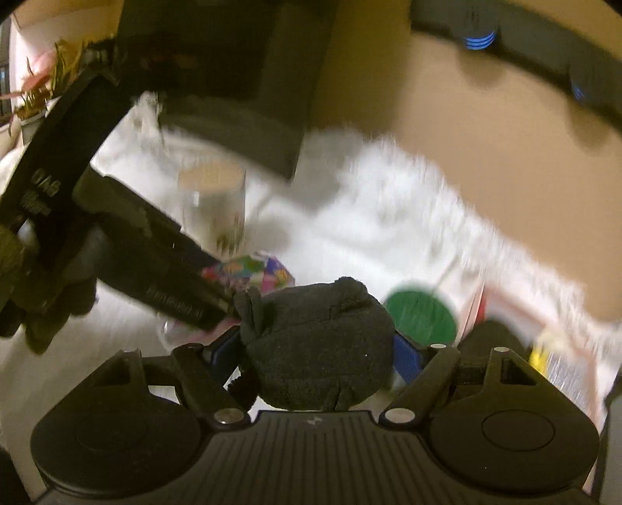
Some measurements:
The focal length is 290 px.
**The black plush toy at (319, 346) is how far from the pack at (268, 272)? A rough figure will do. Answer in a sentence.**
My estimate is 12 centimetres.

**So how far away from us is the jar at (422, 315) in this picture? A rough figure will do. Tell me briefly.**
Around 21 centimetres.

**From where the camera is, is the dark block at (241, 78) the more distant one compared to the pack at (268, 272)? True or false?**
true

**From this vantage point, how far off is the black plush toy at (319, 346)? A rough figure will do. Tell me briefly.**
Looks like 11 centimetres.

